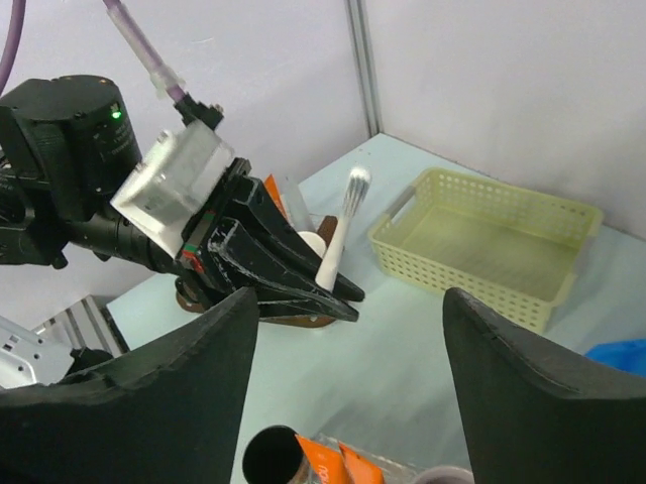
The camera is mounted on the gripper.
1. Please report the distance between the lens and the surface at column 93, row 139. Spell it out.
twenty-six centimetres
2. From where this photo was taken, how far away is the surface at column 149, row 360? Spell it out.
nine centimetres
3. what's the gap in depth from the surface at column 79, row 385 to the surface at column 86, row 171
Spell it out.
twenty centimetres
